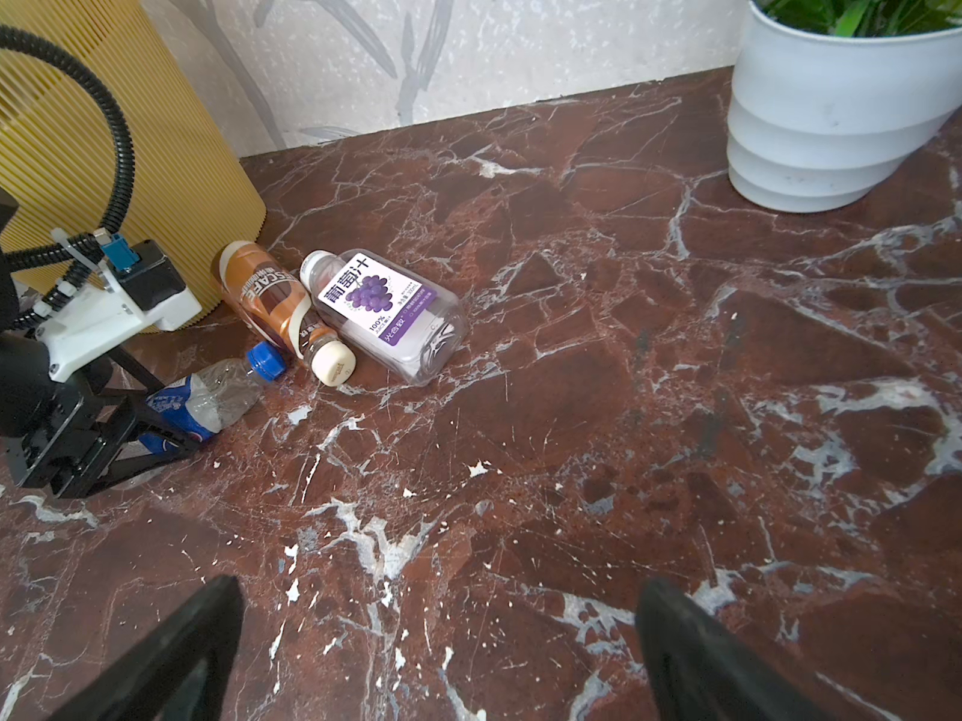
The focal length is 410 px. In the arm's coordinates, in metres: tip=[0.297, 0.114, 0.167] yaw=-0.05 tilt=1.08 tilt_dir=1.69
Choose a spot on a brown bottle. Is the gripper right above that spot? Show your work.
Brown bottle: pixel (269, 298)
Where the gripper would land: (516, 627)
Error right in the image ≈ -0.167 m
Error up in the image ≈ 0.217 m
Image right, in the arm's axes = (cos(yaw), sin(yaw)) = (cos(-0.05), sin(-0.05)) = (0.999, -0.050)
Image up, in the arm's axes = (-sin(yaw), cos(yaw)) = (0.050, 0.999)
Move = error right × image right + error up × image up = -0.167 × (0.999, -0.050) + 0.217 × (0.050, 0.999) = (-0.156, 0.225) m
New position = tip + move = (0.297, 0.114) + (-0.156, 0.225) = (0.141, 0.339) m
Distance to move = √((-0.156)² + 0.225²) = 0.274 m
Lined up (within 0.02 m)? 0.274 ≥ 0.02, so no
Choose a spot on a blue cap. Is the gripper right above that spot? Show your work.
Blue cap: pixel (265, 358)
Where the gripper would land: (516, 627)
Error right in the image ≈ -0.179 m
Error up in the image ≈ 0.179 m
Image right, in the arm's axes = (cos(yaw), sin(yaw)) = (cos(-0.05), sin(-0.05)) = (0.999, -0.050)
Image up, in the arm's axes = (-sin(yaw), cos(yaw)) = (0.050, 0.999)
Move = error right × image right + error up × image up = -0.179 × (0.999, -0.050) + 0.179 × (0.050, 0.999) = (-0.170, 0.188) m
New position = tip + move = (0.297, 0.114) + (-0.170, 0.188) = (0.127, 0.302) m
Distance to move = √((-0.170)² + 0.188²) = 0.253 m
Lined up (within 0.02 m)? 0.253 ≥ 0.02, so no
